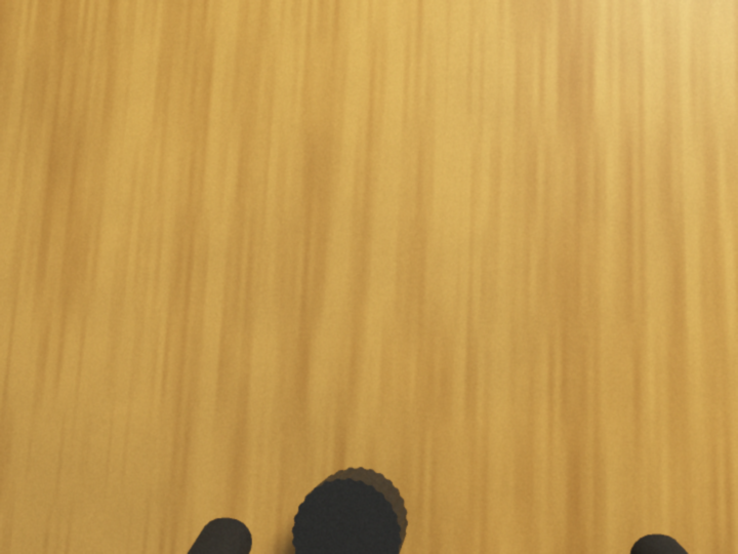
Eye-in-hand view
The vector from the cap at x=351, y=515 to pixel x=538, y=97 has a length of 0.119 metres.
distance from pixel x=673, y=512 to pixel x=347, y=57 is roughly 0.148 metres
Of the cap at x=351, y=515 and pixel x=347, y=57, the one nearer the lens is the cap at x=351, y=515.
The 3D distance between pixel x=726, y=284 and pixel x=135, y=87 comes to 0.174 metres.
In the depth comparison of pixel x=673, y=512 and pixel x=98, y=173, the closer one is pixel x=673, y=512.
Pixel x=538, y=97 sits 0.179 metres from the camera.
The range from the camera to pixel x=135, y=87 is 0.198 metres.
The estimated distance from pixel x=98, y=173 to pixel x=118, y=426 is 0.074 metres.
